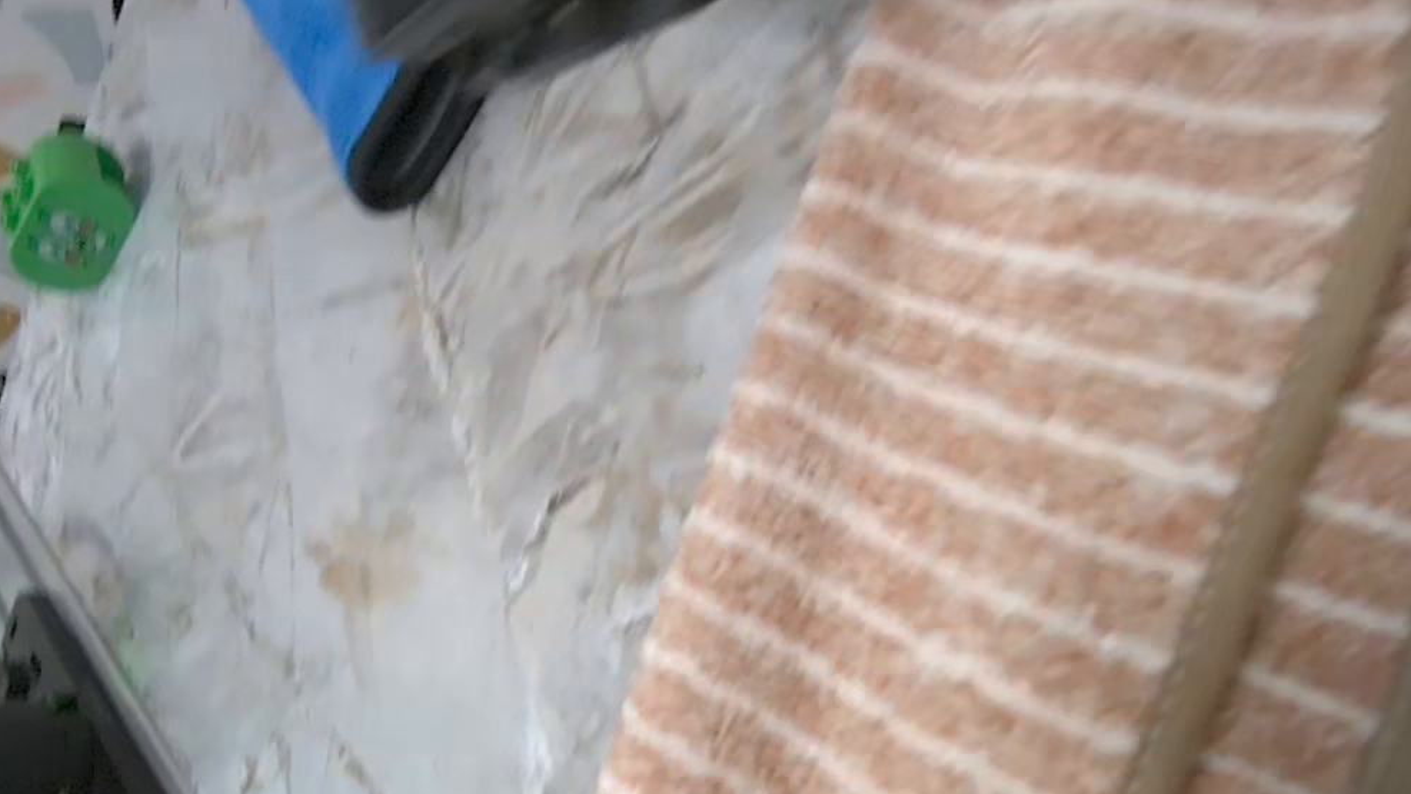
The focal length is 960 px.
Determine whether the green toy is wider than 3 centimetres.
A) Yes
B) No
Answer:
A
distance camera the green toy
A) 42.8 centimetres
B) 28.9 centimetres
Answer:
A
